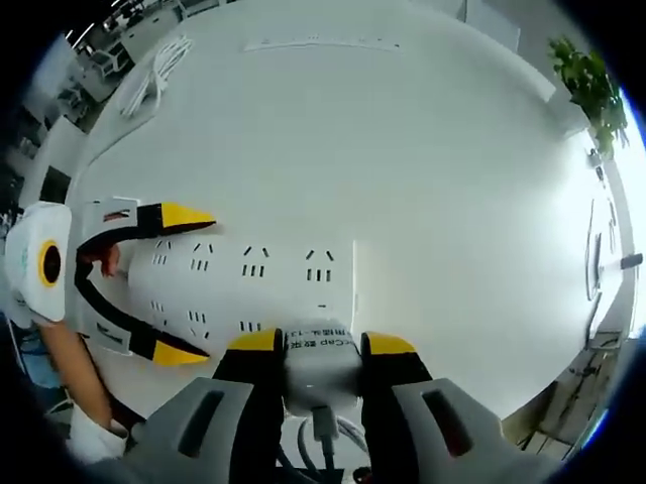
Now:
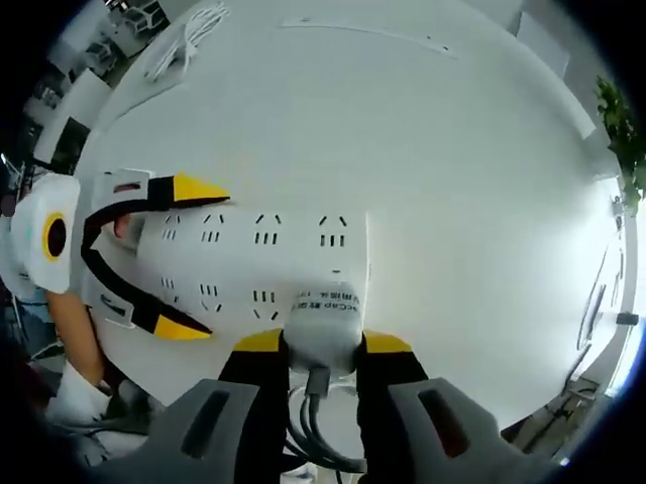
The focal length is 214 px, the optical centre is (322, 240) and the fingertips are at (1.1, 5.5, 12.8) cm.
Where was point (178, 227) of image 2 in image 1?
[168, 252]
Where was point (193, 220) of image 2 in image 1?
[183, 247]
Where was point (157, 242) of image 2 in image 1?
[148, 268]
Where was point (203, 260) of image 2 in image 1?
[192, 287]
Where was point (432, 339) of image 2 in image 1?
[432, 336]
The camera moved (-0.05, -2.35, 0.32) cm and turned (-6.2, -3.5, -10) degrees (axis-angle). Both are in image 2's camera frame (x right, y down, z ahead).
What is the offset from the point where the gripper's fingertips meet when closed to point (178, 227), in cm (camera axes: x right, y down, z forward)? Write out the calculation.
In image 1: (168, 252)
Lens distortion: too large to triangulate
Estimated depth ≈ 14.9 cm
Right of the camera ≈ -12.1 cm
Down from the camera ≈ -1.1 cm
From the fingertips = (right, down, depth) − fingertips = (-12.1, -1.1, 14.9) − (1.1, 5.5, 12.8) = (-13.2, -6.6, 2.1) cm
If I closed now, would that point be between the fingertips? no
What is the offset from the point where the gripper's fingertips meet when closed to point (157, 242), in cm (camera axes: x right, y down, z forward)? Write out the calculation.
In image 1: (148, 268)
Lens distortion: too large to triangulate
Estimated depth ≈ 14.6 cm
Right of the camera ≈ -14.4 cm
Down from the camera ≈ 0.1 cm
From the fingertips = (right, down, depth) − fingertips = (-14.4, 0.1, 14.6) − (1.1, 5.5, 12.8) = (-15.5, -5.4, 1.8) cm
If I closed now, would that point be between the fingertips? no
